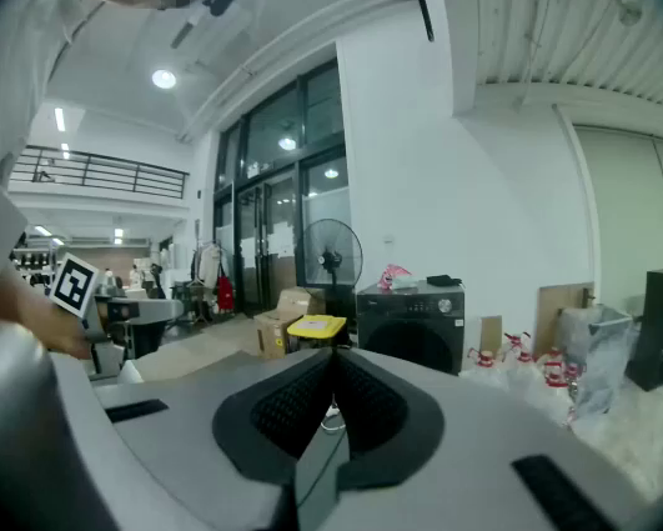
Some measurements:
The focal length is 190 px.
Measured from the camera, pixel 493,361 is 0.7 m away.
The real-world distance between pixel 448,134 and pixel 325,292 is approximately 2.2 m.
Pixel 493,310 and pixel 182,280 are 5.6 m apart.
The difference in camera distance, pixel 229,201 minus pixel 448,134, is 2.3 m.
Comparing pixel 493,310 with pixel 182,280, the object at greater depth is pixel 182,280.
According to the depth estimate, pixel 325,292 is 2.3 m from the camera.
